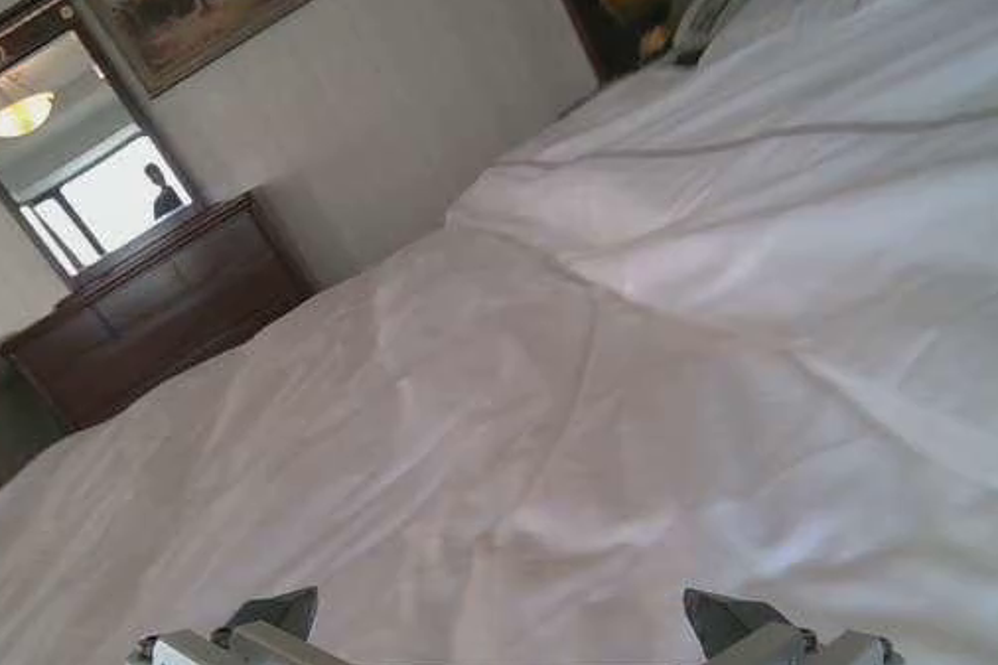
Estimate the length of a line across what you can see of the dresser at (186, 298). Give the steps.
Physical span ~ 113.2 cm
Edges: (38, 393), (278, 239)
Apparent span = sqrt((278 - 38)**2 + (393 - 239)**2) = 285 px
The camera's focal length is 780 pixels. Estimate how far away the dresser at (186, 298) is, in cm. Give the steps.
Distance from the camera = focal length * physical span / apparent span = 780 * 113.2 / 285 = 309.8 cm
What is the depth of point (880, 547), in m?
0.347
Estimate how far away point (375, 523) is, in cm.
60.8
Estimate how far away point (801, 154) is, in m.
0.558
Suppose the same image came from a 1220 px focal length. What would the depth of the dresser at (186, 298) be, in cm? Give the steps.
Distance from the camera = focal length * physical span / apparent span = 1220 * 113.2 / 285 = 484.6 cm
